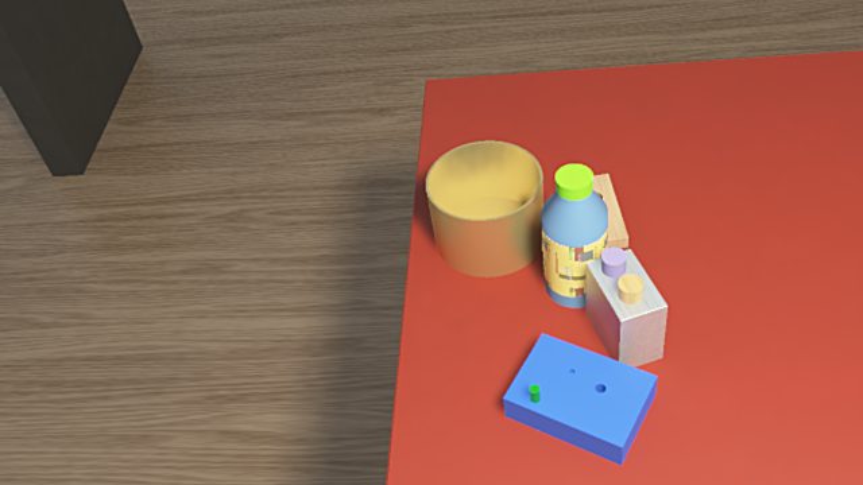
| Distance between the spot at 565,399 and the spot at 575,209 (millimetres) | 153 |
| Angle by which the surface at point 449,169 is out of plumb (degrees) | 0 |
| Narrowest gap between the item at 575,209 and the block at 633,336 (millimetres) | 8 |
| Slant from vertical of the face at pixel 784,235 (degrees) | 90 |
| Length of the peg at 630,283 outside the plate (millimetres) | 14 |
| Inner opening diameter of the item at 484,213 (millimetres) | 103 |
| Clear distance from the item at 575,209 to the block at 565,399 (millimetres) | 54 |
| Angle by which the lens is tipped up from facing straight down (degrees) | 44 |
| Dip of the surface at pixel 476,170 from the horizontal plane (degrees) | 90 |
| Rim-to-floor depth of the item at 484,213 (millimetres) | 72 |
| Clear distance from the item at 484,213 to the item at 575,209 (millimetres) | 22 |
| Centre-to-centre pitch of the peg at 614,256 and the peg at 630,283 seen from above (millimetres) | 30 |
